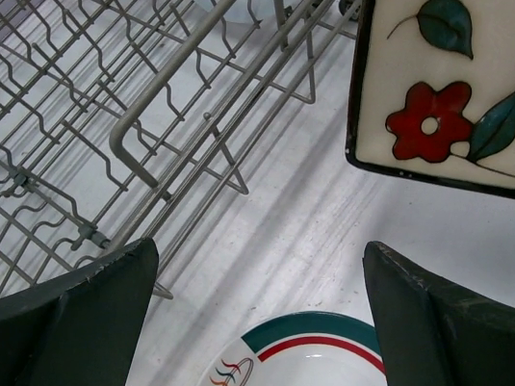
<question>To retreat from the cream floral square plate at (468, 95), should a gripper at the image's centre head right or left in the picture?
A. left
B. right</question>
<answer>A</answer>
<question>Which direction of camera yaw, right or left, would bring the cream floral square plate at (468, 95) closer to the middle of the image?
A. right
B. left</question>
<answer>A</answer>
